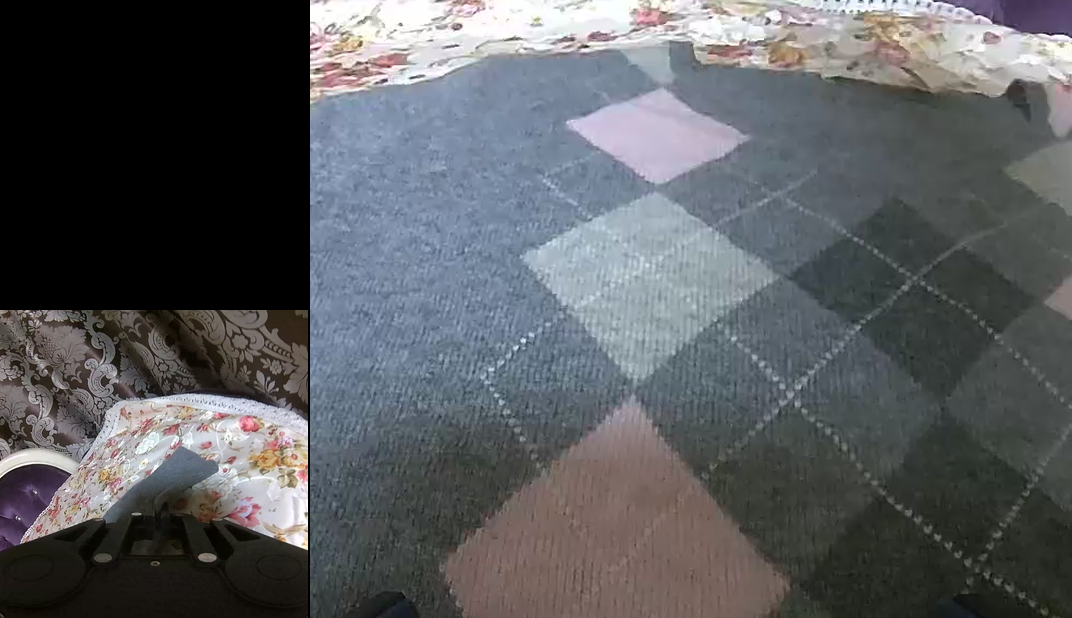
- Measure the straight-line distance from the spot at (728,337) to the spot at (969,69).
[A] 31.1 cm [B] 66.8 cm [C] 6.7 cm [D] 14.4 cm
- A
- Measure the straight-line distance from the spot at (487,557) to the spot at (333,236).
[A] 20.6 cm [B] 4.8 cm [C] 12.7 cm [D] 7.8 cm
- C
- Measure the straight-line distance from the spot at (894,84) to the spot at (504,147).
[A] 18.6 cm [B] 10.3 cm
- A
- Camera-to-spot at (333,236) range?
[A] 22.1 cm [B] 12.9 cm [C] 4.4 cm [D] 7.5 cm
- A
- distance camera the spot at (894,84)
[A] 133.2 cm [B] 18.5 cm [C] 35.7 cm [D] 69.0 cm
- C
